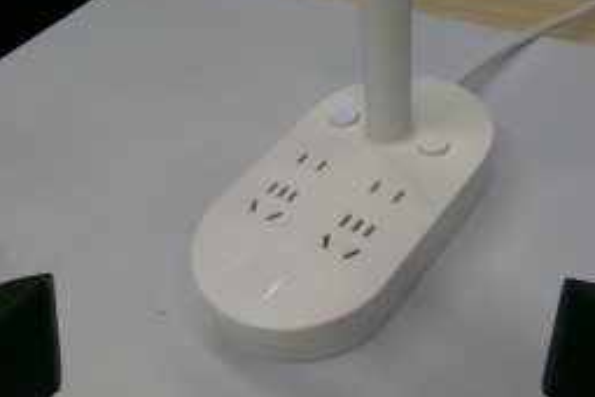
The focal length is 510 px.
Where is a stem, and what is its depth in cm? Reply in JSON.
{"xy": [386, 52], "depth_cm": 21.7}
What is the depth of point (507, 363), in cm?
20.4
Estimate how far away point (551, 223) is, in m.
0.24
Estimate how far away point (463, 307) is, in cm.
22.4
